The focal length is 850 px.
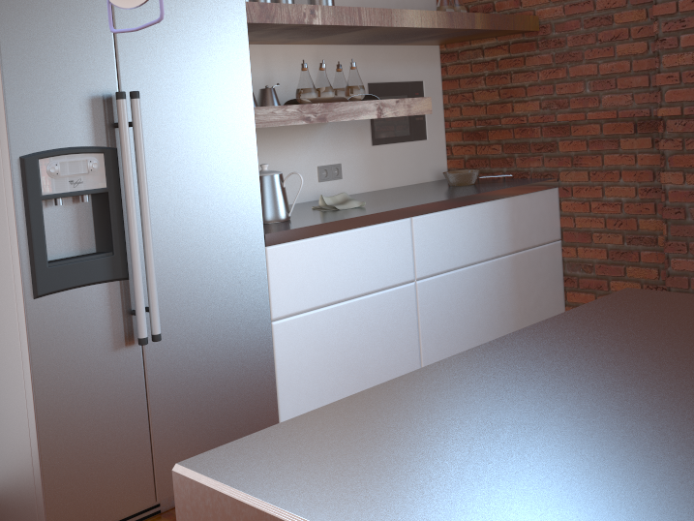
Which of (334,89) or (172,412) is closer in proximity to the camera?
(172,412)

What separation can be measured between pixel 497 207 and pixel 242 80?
1614mm

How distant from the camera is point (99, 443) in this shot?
266 cm

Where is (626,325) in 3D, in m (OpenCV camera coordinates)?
(0.44, 0.10, 1.38)

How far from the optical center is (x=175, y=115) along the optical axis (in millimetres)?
2757

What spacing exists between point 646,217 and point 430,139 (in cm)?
126

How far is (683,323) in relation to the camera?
1372 millimetres

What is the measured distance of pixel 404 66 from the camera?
4.61 metres

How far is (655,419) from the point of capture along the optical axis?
0.99 m

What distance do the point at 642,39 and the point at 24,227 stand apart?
2970mm

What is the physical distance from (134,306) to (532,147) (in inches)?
101

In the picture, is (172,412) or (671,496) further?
(172,412)

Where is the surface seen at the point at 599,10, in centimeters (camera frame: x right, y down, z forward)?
(124, -122, 412)

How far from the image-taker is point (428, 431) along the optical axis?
3.27ft

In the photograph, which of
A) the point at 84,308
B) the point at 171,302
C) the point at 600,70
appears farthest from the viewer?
the point at 600,70

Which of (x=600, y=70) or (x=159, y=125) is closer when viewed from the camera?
(x=159, y=125)

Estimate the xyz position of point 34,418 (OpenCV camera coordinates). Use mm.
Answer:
(-912, 459, 2505)

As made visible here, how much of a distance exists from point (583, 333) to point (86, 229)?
5.70 feet

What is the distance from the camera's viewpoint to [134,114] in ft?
8.49

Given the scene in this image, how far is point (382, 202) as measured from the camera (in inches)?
152

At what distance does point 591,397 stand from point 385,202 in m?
2.82

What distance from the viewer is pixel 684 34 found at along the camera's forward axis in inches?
147

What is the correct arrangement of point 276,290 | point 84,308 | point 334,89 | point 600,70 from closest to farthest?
point 84,308
point 276,290
point 334,89
point 600,70
